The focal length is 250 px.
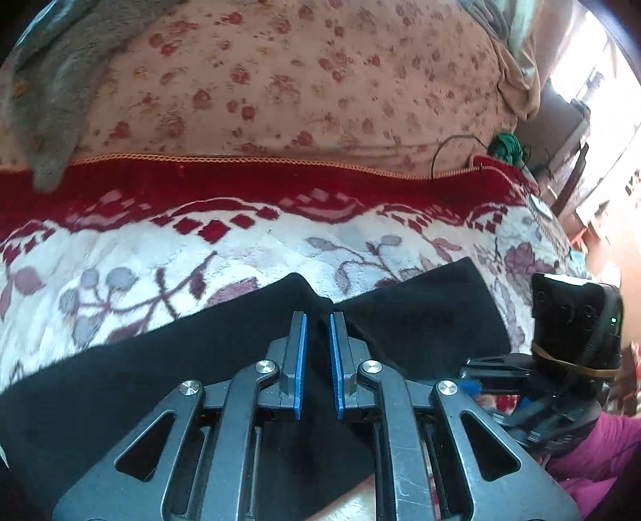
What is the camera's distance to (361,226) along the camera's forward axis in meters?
0.29

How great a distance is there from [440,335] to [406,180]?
374 millimetres

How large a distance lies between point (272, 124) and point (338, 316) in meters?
0.29

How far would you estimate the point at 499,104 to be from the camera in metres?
0.49

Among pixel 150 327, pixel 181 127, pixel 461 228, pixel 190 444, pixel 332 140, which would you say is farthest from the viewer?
pixel 461 228

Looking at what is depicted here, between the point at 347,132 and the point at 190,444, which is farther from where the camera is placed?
the point at 347,132

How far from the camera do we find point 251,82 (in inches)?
10.25

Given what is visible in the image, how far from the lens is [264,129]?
0.986 ft

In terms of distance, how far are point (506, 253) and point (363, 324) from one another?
467 millimetres

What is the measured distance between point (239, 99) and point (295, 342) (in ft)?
1.03

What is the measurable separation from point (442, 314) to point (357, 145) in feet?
0.98

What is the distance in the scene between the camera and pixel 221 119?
0.27m

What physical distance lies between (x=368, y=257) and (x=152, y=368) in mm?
224

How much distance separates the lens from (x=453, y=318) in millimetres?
185

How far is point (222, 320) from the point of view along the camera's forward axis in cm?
14.5

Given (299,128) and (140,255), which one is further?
(299,128)

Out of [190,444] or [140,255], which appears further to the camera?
[140,255]

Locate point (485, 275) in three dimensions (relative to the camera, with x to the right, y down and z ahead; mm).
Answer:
(282, 23, 343)

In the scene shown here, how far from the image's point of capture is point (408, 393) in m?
0.07

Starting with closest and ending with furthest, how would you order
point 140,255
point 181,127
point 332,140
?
point 140,255 → point 181,127 → point 332,140

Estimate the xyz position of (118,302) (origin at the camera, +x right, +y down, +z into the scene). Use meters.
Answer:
(-0.150, 0.031, 0.140)

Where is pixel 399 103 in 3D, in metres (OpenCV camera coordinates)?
(0.156, -0.299, 0.378)

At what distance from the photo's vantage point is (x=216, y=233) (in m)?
0.22
